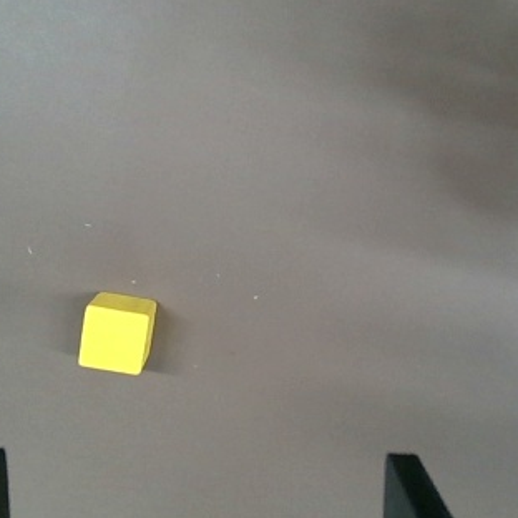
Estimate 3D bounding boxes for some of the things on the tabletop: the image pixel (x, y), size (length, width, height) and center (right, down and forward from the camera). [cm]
1. yellow cube: [117, 334]; [5.3, 5.2, 5.1]; [-11.1, 5.7, 52.0] cm

